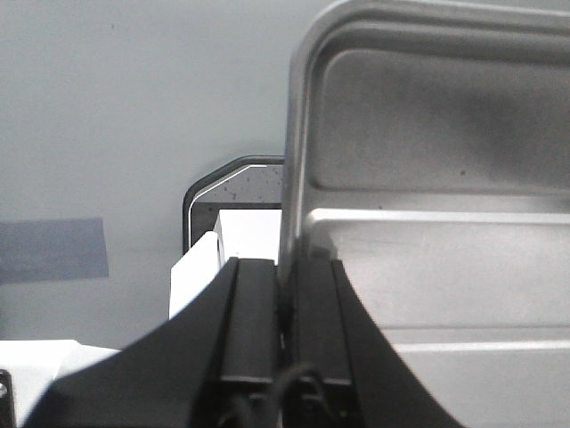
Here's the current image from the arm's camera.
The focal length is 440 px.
### Depth comparison between point (249, 82) and point (516, 300): which is farther?
The more distant is point (249, 82).

### Depth to point (320, 86), please. I need it in centimetres. A rough figure will do.
It's roughly 13 cm from the lens.

### Seen from the camera, which is farther off, point (337, 119) or point (335, 328)?
Probably point (337, 119).

### For this image, determine the depth of the tray at (427, 268). I need it in centimetres. A rough figure will do.
Roughly 16 cm.

### please estimate depth for point (315, 80)
I need it in centimetres. A rough figure will do.
It's about 13 cm away.

### Checking: how far is point (551, 149) from my camera right now, in centimetres? A rough figure will do.
15 cm.

